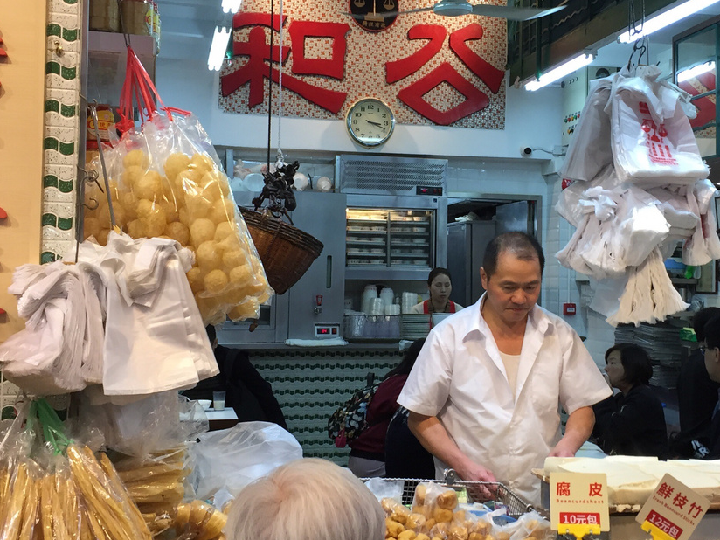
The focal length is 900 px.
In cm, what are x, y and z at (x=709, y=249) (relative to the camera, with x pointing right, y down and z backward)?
(165, -10, -414)

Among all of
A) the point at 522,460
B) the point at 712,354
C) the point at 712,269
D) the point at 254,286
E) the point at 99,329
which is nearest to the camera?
the point at 99,329

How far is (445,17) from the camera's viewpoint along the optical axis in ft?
31.9

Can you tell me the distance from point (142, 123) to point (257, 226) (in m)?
0.61

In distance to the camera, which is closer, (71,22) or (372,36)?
(71,22)

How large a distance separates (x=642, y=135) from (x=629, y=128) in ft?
0.25

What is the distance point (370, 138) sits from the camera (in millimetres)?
9543

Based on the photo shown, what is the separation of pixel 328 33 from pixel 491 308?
6498 millimetres

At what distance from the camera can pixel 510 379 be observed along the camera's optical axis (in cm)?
361

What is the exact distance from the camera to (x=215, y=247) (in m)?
2.39

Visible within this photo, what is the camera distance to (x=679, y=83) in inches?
351

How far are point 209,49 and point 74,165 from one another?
7.01 metres

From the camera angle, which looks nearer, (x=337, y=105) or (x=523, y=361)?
(x=523, y=361)

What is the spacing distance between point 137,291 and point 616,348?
4019mm

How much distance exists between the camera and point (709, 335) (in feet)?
13.9

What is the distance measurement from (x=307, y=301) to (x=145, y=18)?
18.5 feet

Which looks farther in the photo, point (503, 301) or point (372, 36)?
point (372, 36)

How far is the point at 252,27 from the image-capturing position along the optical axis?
9.33 meters

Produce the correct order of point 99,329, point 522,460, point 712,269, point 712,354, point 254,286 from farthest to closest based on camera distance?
point 712,269 → point 712,354 → point 522,460 → point 254,286 → point 99,329

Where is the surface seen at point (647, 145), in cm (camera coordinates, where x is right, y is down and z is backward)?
(133, -58, -406)

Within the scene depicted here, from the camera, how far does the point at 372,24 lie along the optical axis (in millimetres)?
9609

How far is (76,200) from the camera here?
2.29 meters

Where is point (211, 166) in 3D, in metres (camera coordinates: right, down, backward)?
(-0.40, -0.28, -2.49)
